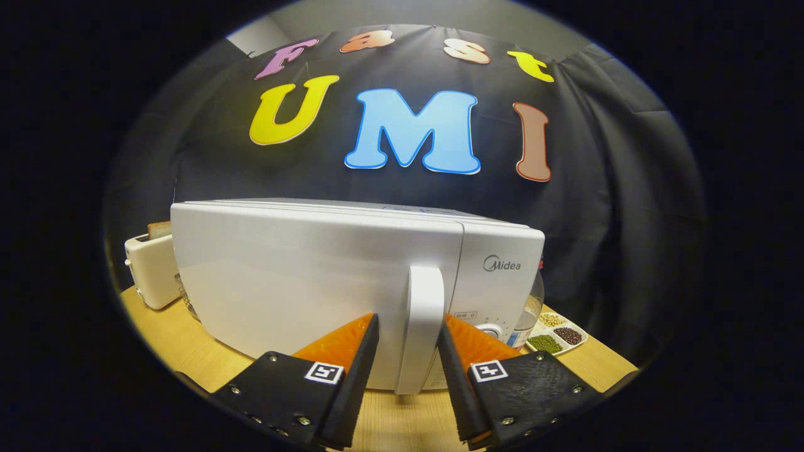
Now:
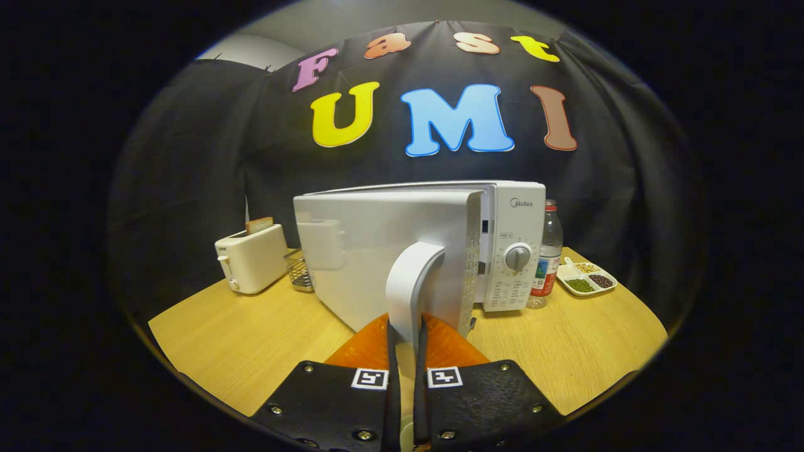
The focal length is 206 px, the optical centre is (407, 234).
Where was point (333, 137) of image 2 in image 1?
[268, 133]
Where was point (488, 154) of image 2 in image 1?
[446, 176]
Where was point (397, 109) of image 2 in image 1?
[350, 109]
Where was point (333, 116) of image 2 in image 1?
[277, 109]
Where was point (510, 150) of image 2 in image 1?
[474, 174]
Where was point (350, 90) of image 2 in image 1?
[306, 82]
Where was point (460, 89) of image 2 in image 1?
[430, 94]
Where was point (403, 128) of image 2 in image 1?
[349, 131]
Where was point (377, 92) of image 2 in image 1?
[333, 87]
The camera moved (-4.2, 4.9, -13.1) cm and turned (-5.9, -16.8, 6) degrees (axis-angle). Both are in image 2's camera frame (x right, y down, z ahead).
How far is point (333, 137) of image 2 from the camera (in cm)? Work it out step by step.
Same point in image 1: (268, 133)
Lens distortion: too large to triangulate
Estimated depth ≈ 66.1 cm
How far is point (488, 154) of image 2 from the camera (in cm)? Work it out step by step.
Same point in image 1: (446, 176)
Lens distortion: too large to triangulate
Estimated depth ≈ 54.8 cm
